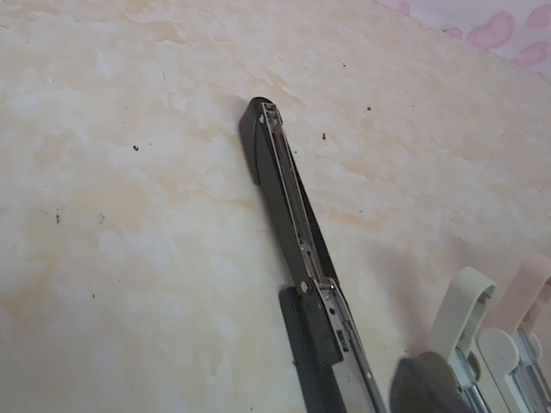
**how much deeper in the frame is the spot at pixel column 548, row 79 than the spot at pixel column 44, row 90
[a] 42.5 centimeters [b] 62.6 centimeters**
a

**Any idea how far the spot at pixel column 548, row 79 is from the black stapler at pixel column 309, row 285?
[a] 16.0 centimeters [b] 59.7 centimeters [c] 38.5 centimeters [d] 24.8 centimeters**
b

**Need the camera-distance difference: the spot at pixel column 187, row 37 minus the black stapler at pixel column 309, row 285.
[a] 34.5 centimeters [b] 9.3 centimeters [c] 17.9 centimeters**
b

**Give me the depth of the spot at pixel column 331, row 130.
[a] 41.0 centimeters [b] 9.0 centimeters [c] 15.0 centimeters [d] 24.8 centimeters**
a

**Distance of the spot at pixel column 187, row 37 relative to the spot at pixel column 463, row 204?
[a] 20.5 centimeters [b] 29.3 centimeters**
b

